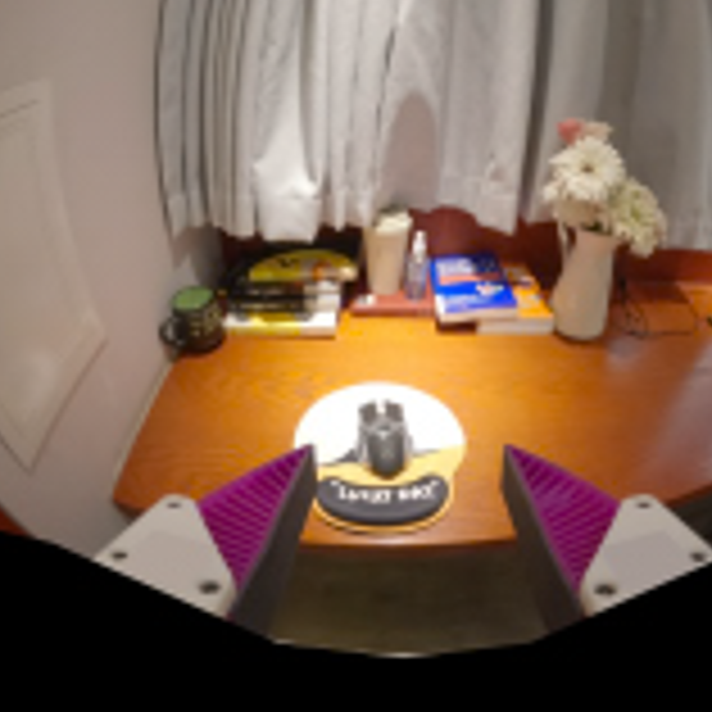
the depth at the spot at (315,628)? I need it in mm. Use a full sentence. -> From the look of it, the spot at (315,628) is 959 millimetres from the camera.
Who's closer to the camera, the spot at (160,519) or the spot at (487,242)? Use a full sentence. -> From the camera's viewpoint, the closer of the spot at (160,519) and the spot at (487,242) is the spot at (160,519).
How far into the scene is the spot at (401,319), counting from the camera? I need it in mm. Use a full sentence. -> From the lens, the spot at (401,319) is about 760 millimetres away.
camera to the spot at (528,433) distance pls
I need it in mm. Use a full sentence. -> The spot at (528,433) has a depth from the camera of 532 millimetres.
How far away does the spot at (183,310) sit from the point where this was shot? I need it in mm. Use a full sentence. -> The distance from the camera to the spot at (183,310) is 635 millimetres.
depth of the spot at (691,83)
I need it in mm. Use a full sentence. -> Relative to the camera, the spot at (691,83) sits at a depth of 401 millimetres.
